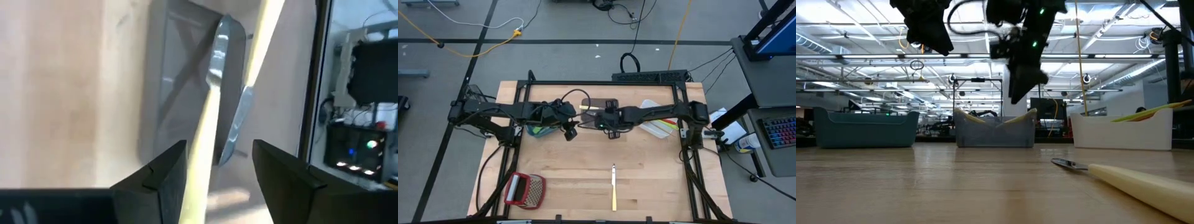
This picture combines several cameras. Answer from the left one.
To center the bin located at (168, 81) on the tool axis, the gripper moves 42 millimetres to the left and 16 millimetres up.
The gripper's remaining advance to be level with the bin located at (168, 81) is 100 millimetres.
